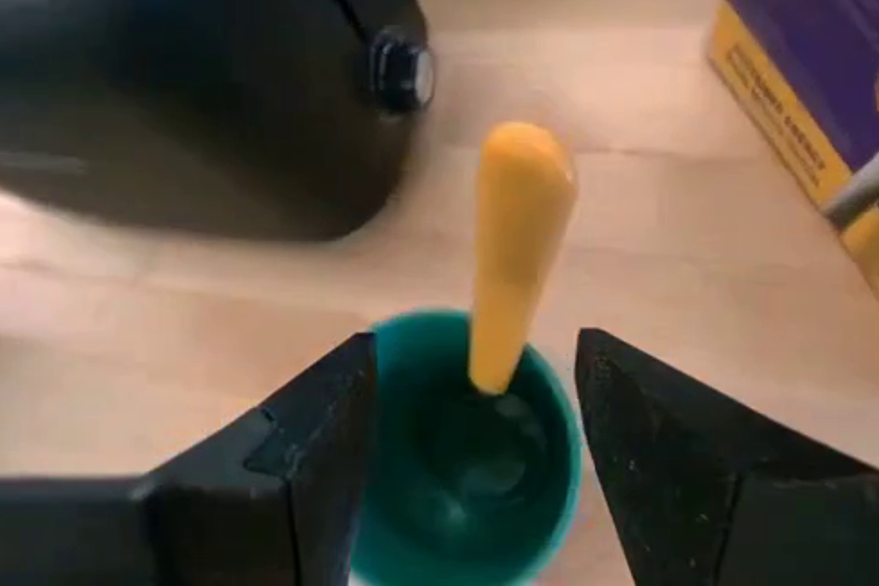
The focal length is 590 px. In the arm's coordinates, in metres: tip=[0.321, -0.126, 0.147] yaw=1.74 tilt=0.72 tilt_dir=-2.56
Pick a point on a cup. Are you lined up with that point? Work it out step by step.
Cup: at (462, 461)
Going straight down, the gripper lands at: (532, 386)
Gap right in the image: about -0.036 m
Gap up in the image: about -0.022 m
Image right, in the arm's axes = (cos(yaw), sin(yaw)) = (cos(1.74), sin(1.74)) = (-0.168, 0.986)
Image up, in the arm's axes = (-sin(yaw), cos(yaw)) = (-0.986, -0.168)
Move = gap right * image right + gap up * image up = -0.036 * (-0.168, 0.986) + (-0.022) * (-0.986, -0.168) = (0.028, -0.032) m
New position = tip + move = (0.321, -0.126) + (0.028, -0.032) = (0.349, -0.158) m
Length of the move = sqrt(0.028^2 + (-0.032)^2) = 0.043 m
Lined up (within 0.02 m)? 0.043 >= 0.02, so no
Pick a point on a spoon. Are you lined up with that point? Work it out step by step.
Spoon: at (511, 247)
Going straight down, the gripper lands at: (532, 386)
Gap right in the image: about 0.007 m (measured in the arm's xy plane; from this camera angle, the point appears left of the landing spot)
Gap up in the image: about 0.023 m
Image right, in the arm's axes = (cos(yaw), sin(yaw)) = (cos(1.74), sin(1.74)) = (-0.168, 0.986)
Image up, in the arm's axes = (-sin(yaw), cos(yaw)) = (-0.986, -0.168)
Move = gap right * image right + gap up * image up = 0.007 * (-0.168, 0.986) + 0.023 * (-0.986, -0.168) = (-0.024, 0.003) m
New position = tip + move = (0.321, -0.126) + (-0.024, 0.003) = (0.297, -0.123) m
Length of the move = sqrt((-0.024)^2 + 0.003^2) = 0.024 m
Lined up (within 0.02 m)? 0.024 >= 0.02, so no
